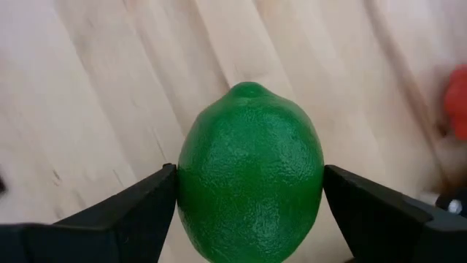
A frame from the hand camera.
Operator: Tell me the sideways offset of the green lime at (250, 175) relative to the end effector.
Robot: 4 millimeters to the left.
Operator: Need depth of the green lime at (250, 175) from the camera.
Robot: Approximately 85 millimeters.
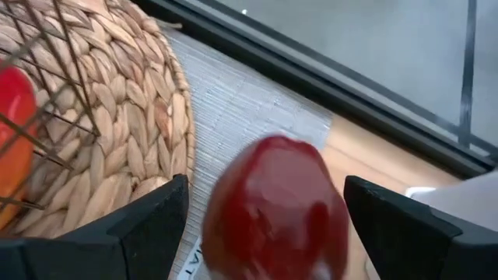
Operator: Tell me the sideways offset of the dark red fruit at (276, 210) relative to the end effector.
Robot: 3 millimeters to the right.
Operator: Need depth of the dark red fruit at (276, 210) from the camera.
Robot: Approximately 116 millimeters.
